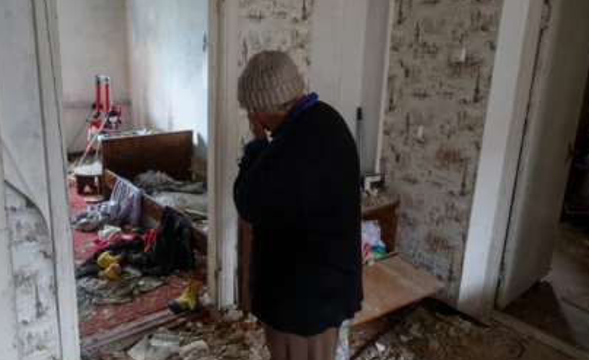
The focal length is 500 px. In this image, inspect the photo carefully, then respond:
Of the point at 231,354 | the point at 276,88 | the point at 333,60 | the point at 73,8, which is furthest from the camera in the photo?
the point at 73,8

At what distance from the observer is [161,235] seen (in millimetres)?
3601

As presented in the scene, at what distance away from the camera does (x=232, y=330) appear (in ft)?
9.11

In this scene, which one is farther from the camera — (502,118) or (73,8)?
(73,8)

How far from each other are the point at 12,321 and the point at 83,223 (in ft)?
8.96

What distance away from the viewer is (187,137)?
5405 mm

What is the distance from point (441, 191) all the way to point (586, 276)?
1.69 metres

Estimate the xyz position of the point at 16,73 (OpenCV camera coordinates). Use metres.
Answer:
(-1.10, -0.42, 1.99)

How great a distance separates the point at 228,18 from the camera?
100 inches

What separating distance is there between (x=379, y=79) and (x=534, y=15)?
0.93 m

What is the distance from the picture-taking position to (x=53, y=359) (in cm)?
235

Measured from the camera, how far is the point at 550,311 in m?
3.21

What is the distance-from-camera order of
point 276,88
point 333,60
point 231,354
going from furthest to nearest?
point 333,60, point 231,354, point 276,88

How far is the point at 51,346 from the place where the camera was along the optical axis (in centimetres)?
234

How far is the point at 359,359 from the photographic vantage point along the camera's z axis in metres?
2.59

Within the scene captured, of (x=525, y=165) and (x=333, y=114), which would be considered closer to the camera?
(x=333, y=114)

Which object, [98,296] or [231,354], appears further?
[98,296]

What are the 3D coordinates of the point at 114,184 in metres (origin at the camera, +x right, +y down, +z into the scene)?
(-1.68, 0.04, 4.65)

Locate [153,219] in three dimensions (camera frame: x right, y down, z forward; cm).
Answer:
(-116, 33, 411)

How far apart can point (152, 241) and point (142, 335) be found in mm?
1110

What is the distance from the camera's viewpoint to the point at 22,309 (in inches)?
87.4

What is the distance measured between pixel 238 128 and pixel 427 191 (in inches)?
47.9

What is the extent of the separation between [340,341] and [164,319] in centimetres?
112
